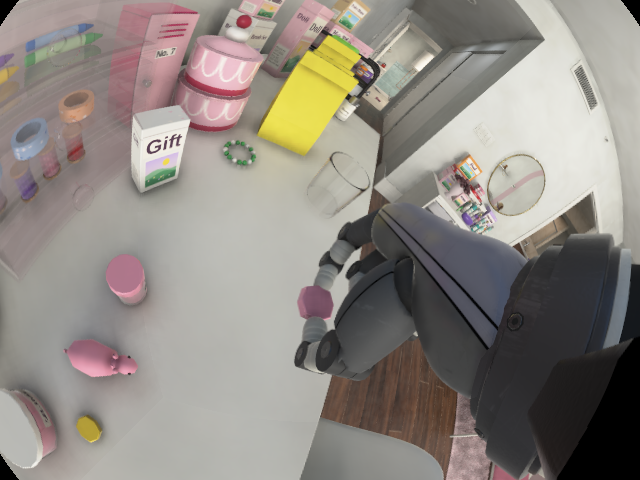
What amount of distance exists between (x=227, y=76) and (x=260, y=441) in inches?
18.76

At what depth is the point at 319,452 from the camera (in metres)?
0.285

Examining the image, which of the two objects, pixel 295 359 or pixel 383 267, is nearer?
pixel 383 267

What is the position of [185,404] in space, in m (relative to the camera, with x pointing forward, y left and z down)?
(0.157, 0.129, 0.158)

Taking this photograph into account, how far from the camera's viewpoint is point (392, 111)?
395.5 centimetres

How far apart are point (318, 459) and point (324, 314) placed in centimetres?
36.0

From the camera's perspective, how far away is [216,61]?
0.243 metres

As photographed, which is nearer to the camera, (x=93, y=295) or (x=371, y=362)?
(x=371, y=362)

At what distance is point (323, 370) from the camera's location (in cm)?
8.7

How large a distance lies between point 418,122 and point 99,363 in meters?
3.077

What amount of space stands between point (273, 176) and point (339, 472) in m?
0.520

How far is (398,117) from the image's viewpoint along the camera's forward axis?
3231mm

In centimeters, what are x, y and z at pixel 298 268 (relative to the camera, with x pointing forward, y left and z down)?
(32.0, 3.0, 4.0)

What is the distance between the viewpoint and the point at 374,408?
3.405 feet

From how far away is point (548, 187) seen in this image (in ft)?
5.035

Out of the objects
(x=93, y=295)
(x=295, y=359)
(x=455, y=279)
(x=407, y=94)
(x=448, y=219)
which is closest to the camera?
(x=455, y=279)

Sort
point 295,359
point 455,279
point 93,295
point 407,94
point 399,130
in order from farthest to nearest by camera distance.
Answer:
1. point 407,94
2. point 399,130
3. point 93,295
4. point 295,359
5. point 455,279

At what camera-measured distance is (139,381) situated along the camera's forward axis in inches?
5.59

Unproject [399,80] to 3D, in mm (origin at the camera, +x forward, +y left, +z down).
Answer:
(6024, -2595, -5206)

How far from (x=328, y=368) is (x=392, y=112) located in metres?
4.782

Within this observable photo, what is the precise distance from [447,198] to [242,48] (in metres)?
1.915

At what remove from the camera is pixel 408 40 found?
4961 mm

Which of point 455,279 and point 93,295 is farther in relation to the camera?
point 93,295
